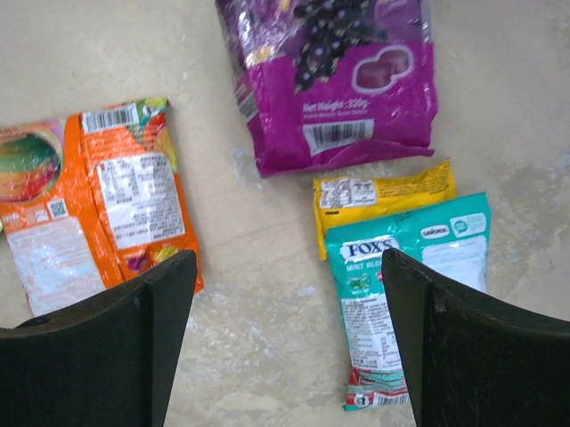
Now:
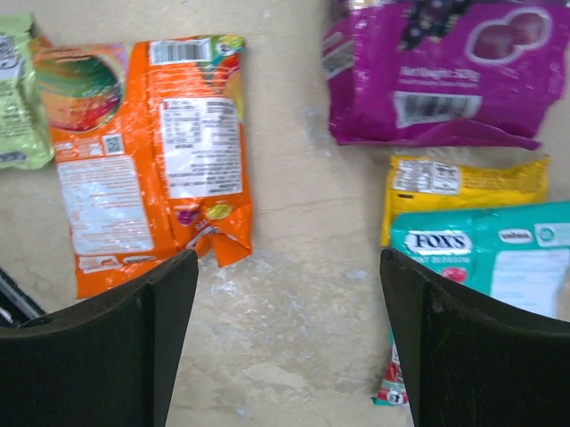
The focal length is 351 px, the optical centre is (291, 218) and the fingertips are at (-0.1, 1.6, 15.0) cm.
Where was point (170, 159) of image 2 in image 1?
[113, 214]
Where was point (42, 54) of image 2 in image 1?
out of view
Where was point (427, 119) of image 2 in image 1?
[336, 144]
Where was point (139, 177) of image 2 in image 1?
[86, 234]
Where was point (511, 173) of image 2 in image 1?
[419, 178]
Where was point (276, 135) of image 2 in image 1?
[210, 177]
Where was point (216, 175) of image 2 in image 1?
[158, 221]
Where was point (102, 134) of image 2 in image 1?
[47, 201]
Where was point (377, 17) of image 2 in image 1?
[268, 70]
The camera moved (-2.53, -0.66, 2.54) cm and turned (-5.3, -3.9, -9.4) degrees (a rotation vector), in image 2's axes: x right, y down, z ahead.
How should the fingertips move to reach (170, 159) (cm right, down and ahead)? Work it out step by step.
Same point in image 1: (113, 214)
Lens distortion: small
Without the rotation = (113, 214) rotated by (5.3, 3.9, 9.4) degrees = (146, 156)
Disparity in x = 146 - 170 = -24 px
Pixels from centre = 146 - 291 = -145 px
Depth = (focal length * move right - pixels from centre * move ahead) / disparity = (351 * (-2.53) - (-145) * 2.54) / (-24) = (-888.03 - (-368.3)) / (-24) = -519.73 / (-24) = 21.7 cm
Right of the camera = (x - centre x) * depth / focal length = (170 - 291) * 21.7 / 351 = -7.5 cm
Down from the camera = (y - centre y) * depth / focal length = (159 - 218) * 21.7 / 351 = -3.6 cm
Offset = (right, down, depth) - fingertips = (-7.5, -3.6, 21.7) - (-0.1, 1.6, 15.0) = (-7.4, -5.2, 6.7) cm
Between the fingers? no
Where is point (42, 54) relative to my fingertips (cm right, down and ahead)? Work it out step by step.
Same point in image 1: out of view, so can't triangulate
Depth by eye ≈ 21.0 cm
Right of the camera ≈ -15.1 cm
Down from the camera ≈ -10.0 cm
Offset = (right, down, depth) - fingertips = (-15.1, -10.0, 21.0) - (-0.1, 1.6, 15.0) = (-15.0, -11.6, 6.0) cm
Between the fingers? no
